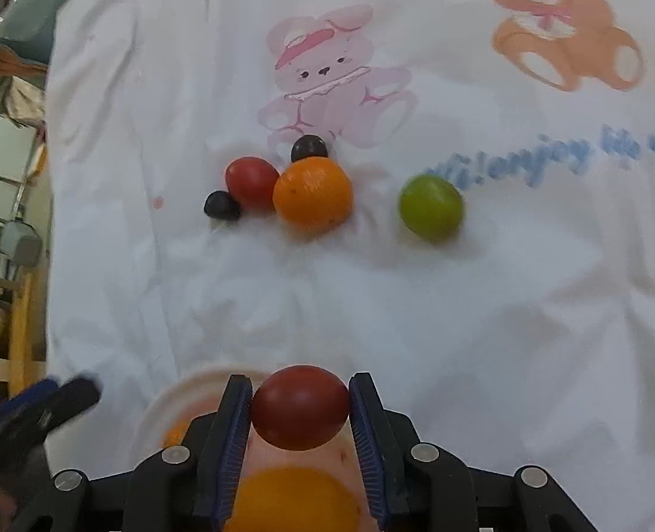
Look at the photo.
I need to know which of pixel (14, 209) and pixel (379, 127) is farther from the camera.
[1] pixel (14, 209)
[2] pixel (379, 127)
1

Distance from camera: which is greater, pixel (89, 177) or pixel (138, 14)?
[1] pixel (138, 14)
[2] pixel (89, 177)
1

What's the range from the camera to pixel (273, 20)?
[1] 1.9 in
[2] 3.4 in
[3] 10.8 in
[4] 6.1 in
3

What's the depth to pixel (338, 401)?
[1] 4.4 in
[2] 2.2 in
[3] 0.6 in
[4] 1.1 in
1

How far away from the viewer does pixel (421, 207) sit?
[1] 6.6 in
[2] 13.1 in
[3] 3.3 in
1

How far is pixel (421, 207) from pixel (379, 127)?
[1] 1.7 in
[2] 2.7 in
2

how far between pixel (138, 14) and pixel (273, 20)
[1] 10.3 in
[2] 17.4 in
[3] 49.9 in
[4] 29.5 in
1

